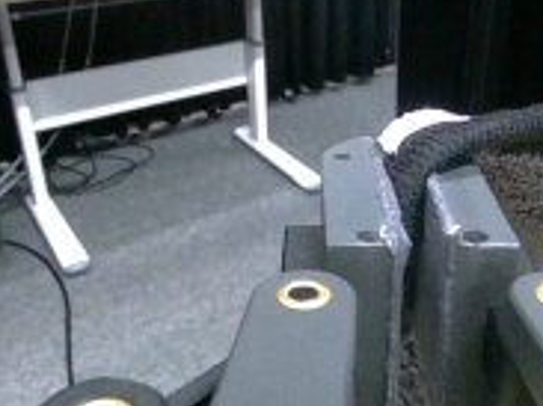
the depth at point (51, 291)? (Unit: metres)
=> 1.707 metres, roughly.
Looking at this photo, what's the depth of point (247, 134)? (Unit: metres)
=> 2.399 metres, roughly.
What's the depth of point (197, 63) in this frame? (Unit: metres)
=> The camera is 2.112 metres from point (197, 63).
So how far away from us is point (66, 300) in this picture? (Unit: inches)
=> The depth is 65.7 inches.
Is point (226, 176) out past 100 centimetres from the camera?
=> yep
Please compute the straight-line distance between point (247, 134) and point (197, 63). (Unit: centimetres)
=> Best guess: 38.5 centimetres.
